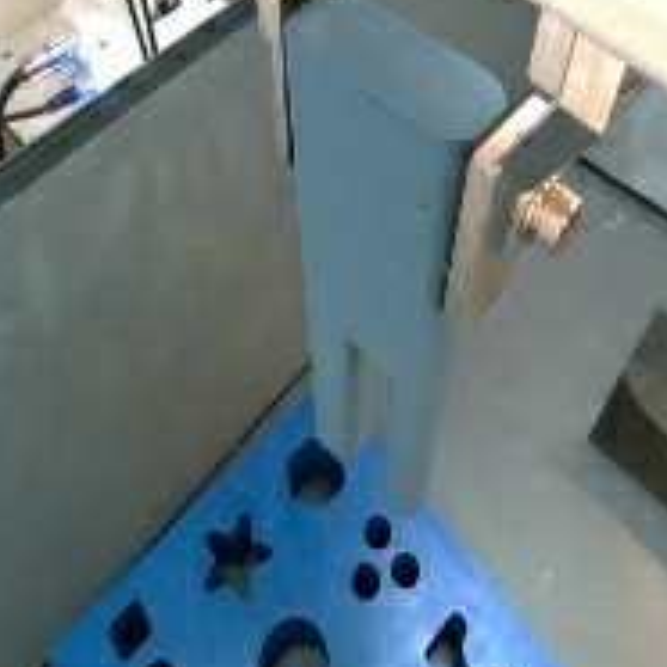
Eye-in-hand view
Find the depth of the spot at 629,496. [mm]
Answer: about 437 mm
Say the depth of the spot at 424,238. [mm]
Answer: about 141 mm
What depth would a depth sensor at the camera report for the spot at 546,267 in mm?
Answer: about 545 mm
